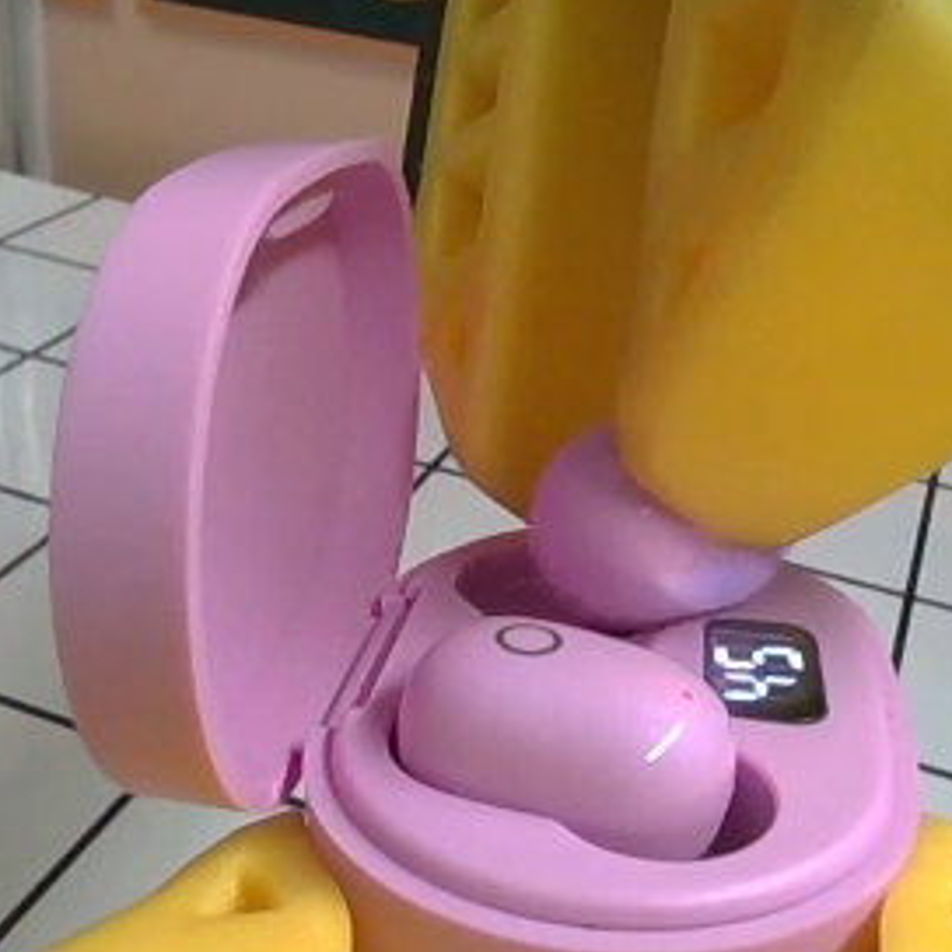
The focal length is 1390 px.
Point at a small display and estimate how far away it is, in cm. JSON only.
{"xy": [764, 666], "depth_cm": 9.8}
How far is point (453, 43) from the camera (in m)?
0.14
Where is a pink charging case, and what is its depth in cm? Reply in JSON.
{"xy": [243, 631], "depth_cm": 9.3}
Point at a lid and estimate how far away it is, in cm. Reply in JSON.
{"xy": [236, 449], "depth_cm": 9.5}
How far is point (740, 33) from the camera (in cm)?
9.4
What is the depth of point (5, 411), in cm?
57.9
